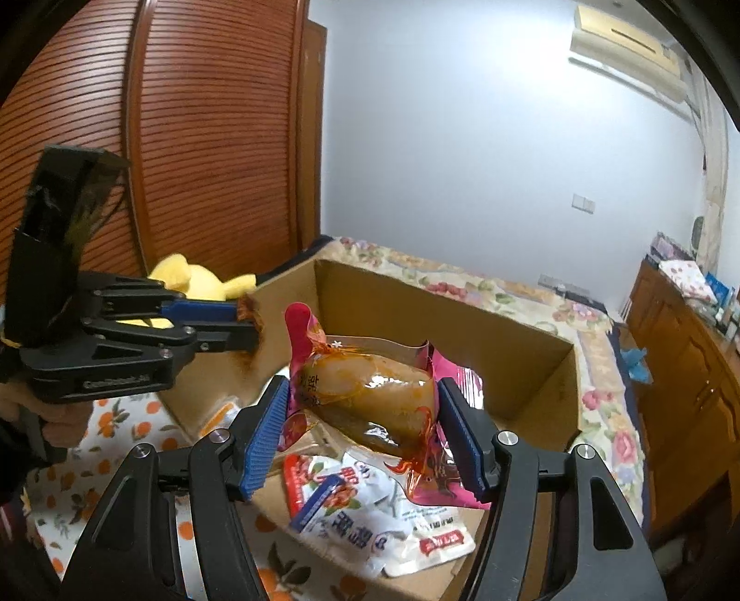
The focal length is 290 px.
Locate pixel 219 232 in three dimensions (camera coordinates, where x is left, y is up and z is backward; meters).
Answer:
(0.495, 0.255, -0.880)

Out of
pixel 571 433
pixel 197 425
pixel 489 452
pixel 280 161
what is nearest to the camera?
pixel 489 452

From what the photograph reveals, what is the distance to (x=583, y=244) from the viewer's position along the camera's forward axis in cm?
143.3

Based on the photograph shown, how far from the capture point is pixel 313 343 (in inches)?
4.52

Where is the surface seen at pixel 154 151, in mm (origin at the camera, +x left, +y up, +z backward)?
(580, 432, -548)

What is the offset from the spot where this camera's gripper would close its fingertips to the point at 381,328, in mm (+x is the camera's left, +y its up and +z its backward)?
(-20, 12, -194)

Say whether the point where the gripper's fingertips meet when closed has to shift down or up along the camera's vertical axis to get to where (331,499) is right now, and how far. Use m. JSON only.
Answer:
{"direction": "down", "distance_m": 0.121}

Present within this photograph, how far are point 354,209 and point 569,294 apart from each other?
67.91 inches

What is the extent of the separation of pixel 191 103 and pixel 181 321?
83.9cm

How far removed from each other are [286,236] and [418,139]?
45.56 inches

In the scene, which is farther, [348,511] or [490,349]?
[490,349]

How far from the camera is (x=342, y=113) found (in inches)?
69.31

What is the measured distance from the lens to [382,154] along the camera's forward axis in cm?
180.9

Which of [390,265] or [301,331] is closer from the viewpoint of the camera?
[301,331]

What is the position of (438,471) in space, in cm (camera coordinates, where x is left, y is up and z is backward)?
(-2.8, -6.1, -8.9)

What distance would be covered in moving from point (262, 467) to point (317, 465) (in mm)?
178

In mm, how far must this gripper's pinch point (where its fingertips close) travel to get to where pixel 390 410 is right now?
41

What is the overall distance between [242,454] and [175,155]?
897 millimetres

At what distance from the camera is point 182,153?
635 mm

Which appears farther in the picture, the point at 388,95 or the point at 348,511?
the point at 388,95

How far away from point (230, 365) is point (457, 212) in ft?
6.061

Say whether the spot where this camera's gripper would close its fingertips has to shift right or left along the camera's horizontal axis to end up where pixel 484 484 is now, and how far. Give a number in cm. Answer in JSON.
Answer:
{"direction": "right", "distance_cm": 2.9}

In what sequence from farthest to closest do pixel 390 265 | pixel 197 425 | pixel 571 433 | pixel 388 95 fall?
pixel 388 95
pixel 390 265
pixel 197 425
pixel 571 433

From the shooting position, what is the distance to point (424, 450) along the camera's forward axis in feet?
0.291

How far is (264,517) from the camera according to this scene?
0.604 feet

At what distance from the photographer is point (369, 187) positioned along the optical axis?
1.980m

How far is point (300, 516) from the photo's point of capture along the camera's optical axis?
0.590ft
